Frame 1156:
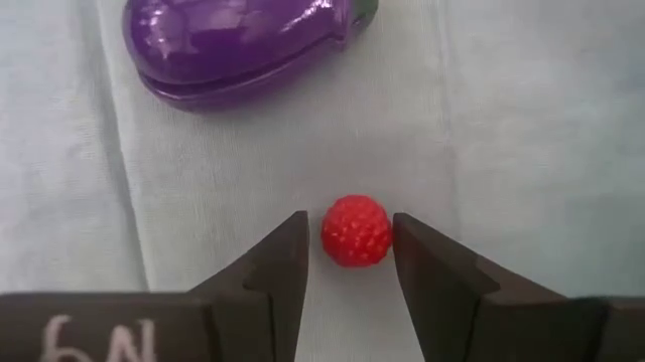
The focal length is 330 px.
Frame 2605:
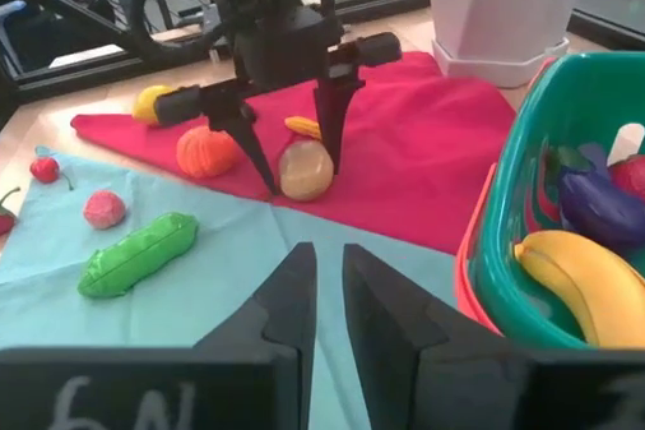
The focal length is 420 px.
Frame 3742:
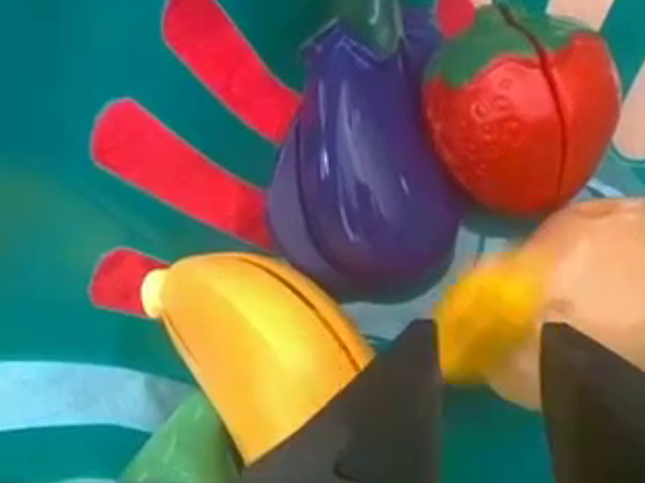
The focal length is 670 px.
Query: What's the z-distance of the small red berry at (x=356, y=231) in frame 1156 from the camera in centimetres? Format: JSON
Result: {"answer_cm": 10.1}
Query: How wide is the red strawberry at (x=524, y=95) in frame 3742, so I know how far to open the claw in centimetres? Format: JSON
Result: {"answer_cm": 4.4}
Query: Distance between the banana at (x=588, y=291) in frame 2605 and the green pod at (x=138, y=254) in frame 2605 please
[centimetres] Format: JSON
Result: {"answer_cm": 26.4}
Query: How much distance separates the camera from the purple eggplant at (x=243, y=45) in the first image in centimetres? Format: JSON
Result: {"answer_cm": 8.4}
